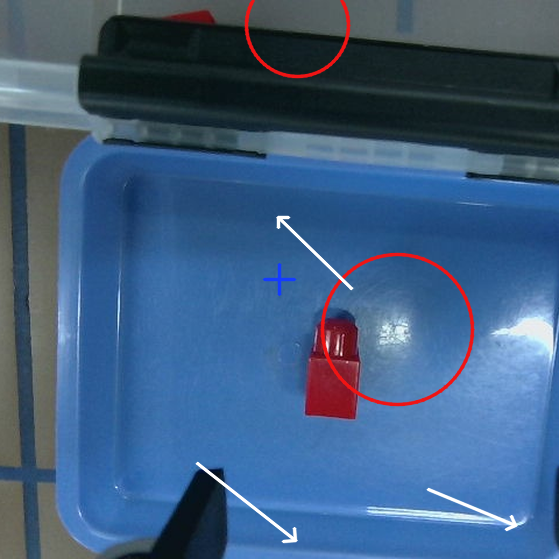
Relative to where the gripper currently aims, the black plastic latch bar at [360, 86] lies one centimetre to the left and twelve centimetres up.
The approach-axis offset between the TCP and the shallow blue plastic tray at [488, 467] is nineteen centimetres.
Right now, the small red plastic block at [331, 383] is sixteen centimetres from the gripper tips.
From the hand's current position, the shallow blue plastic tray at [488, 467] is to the right.
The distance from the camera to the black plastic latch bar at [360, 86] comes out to seventeen centimetres.
